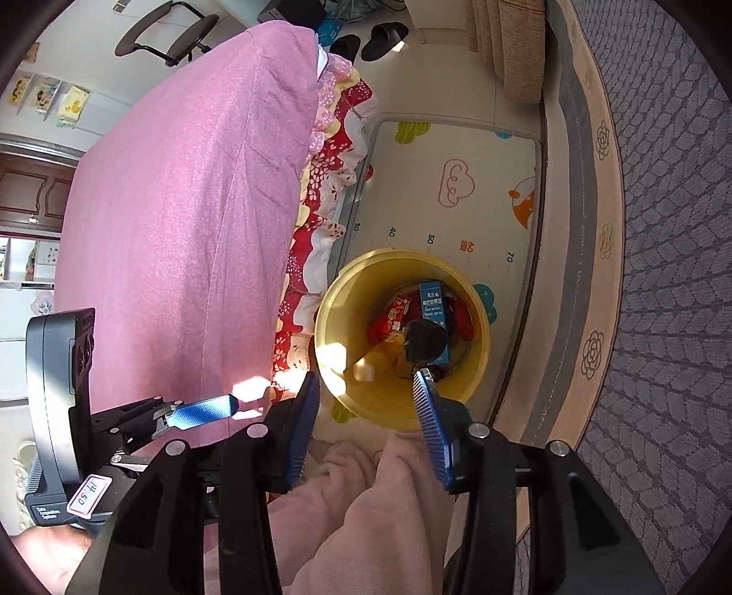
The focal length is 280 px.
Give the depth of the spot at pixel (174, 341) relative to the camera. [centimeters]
It's about 29.9 centimeters away.
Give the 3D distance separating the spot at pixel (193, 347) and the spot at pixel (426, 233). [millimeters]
About 563 millimeters.
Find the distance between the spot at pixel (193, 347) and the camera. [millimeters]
Close to 325 millimeters.
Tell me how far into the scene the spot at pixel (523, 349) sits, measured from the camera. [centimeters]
Roughly 51.1 centimeters.
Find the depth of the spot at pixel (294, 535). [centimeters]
It's 36.8 centimeters away.
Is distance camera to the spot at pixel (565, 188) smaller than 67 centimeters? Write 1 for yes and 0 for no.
1
